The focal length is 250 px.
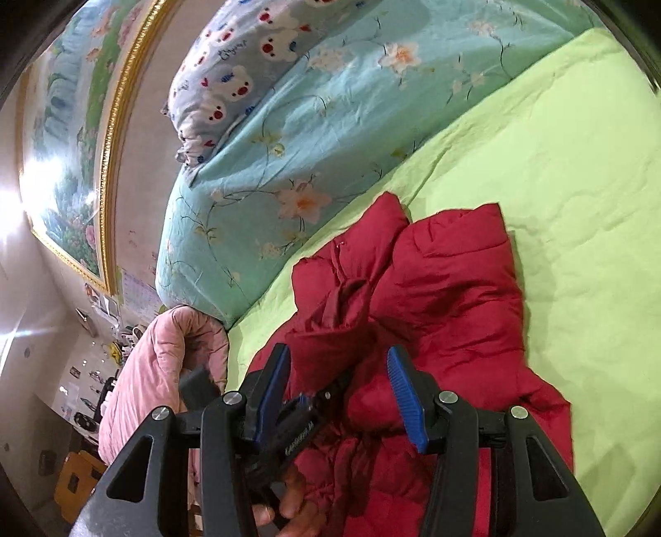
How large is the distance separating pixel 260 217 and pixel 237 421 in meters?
0.471

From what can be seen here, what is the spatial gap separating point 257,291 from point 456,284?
22.61 inches

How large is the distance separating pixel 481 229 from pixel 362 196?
0.939 ft

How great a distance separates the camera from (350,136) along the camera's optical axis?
35.8 cm

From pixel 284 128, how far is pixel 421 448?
1.478 ft

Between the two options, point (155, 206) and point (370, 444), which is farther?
point (155, 206)

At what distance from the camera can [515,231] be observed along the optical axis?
0.691ft

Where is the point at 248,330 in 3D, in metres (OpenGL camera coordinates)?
(-0.254, -0.139, -0.703)

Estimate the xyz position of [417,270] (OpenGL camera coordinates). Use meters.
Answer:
(0.074, 0.011, -0.222)

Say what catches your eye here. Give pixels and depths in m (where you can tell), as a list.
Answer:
- jacket [446,281]: 0.198 m
- patterned pillow [231,74]
- pink quilt [153,363]: 0.630 m

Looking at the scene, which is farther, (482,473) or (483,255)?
(483,255)

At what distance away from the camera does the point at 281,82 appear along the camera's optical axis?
33.0cm

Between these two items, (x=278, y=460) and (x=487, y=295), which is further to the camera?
(x=487, y=295)

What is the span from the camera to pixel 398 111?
0.320m

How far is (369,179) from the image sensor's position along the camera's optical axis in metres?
0.424

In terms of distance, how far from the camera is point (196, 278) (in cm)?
63.7

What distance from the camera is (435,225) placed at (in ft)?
0.890

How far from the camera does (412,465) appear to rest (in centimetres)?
14.6
